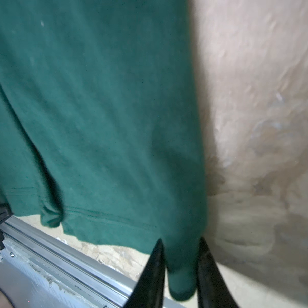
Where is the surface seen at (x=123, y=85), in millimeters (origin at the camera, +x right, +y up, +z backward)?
(-11, 25, -70)

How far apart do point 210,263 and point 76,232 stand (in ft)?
0.411

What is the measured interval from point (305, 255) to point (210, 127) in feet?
0.206

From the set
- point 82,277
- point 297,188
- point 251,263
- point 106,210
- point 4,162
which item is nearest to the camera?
point 297,188

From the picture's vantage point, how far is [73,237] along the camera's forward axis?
0.178 m

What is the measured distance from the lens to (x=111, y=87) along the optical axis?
73 millimetres

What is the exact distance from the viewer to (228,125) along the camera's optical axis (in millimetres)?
62

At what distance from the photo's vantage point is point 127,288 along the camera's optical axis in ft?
0.529

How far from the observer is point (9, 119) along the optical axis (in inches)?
5.22

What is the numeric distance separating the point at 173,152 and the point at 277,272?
7.1 cm

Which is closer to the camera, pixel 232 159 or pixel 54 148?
pixel 232 159

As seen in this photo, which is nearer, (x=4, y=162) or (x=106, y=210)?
(x=106, y=210)

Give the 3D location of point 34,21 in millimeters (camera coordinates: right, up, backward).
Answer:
(-51, 55, -85)

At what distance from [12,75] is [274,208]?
149 mm

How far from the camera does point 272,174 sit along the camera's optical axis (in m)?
0.059

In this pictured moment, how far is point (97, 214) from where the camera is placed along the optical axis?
4.82 inches

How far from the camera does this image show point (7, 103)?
0.128m

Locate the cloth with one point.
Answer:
[97, 107]
